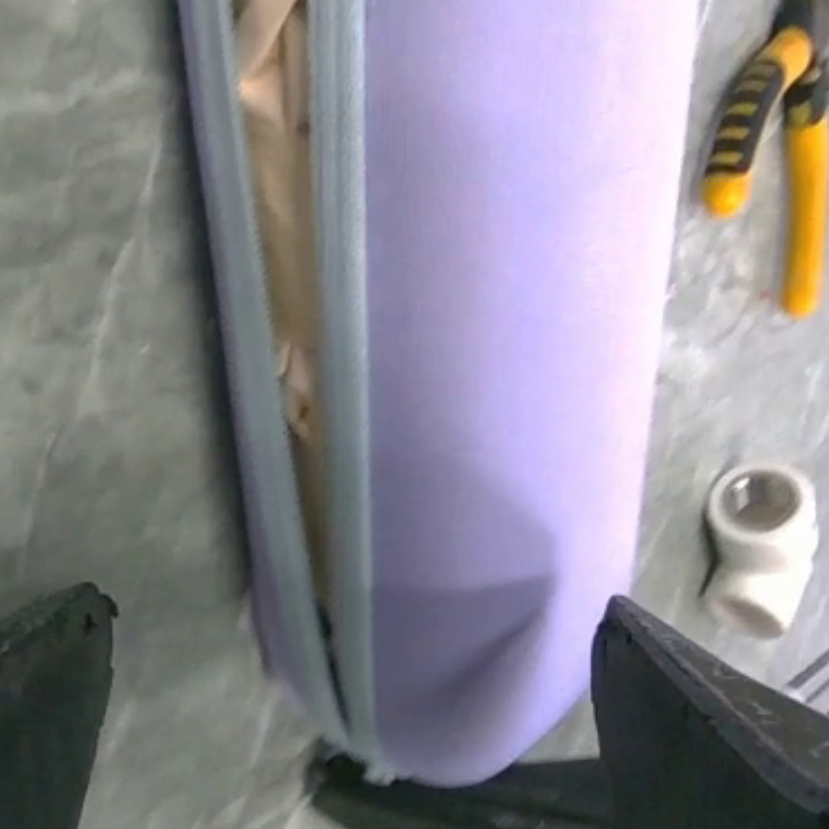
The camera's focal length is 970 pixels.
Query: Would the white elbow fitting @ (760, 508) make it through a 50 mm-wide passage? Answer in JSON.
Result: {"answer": true}
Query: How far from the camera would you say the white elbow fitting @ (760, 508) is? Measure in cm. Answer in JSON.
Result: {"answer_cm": 36.6}
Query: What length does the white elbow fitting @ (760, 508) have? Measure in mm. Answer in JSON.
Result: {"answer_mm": 71}
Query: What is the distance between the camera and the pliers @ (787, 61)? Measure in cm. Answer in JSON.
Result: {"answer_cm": 31.9}
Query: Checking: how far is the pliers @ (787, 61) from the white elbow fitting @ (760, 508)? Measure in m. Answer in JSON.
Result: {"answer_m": 0.156}
